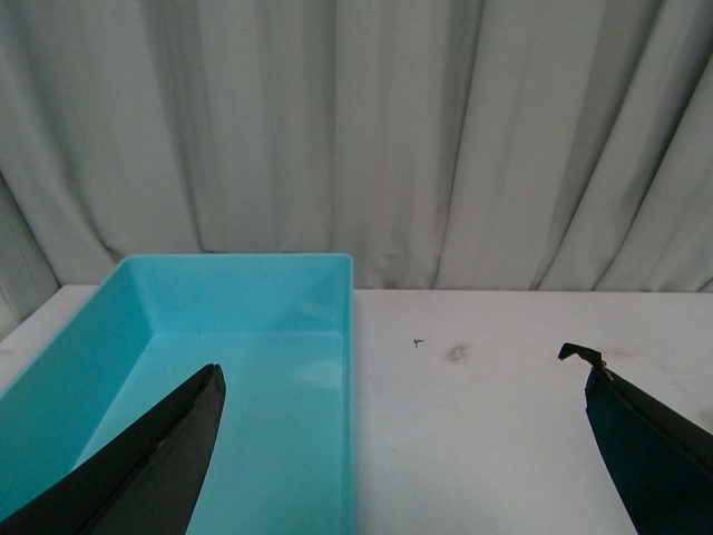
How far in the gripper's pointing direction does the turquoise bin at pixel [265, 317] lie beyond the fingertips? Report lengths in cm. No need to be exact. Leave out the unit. 34
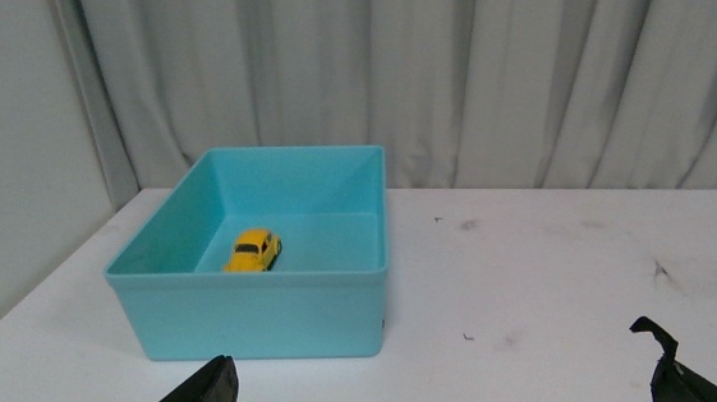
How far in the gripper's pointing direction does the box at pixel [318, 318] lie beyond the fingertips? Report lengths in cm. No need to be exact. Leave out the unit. 28
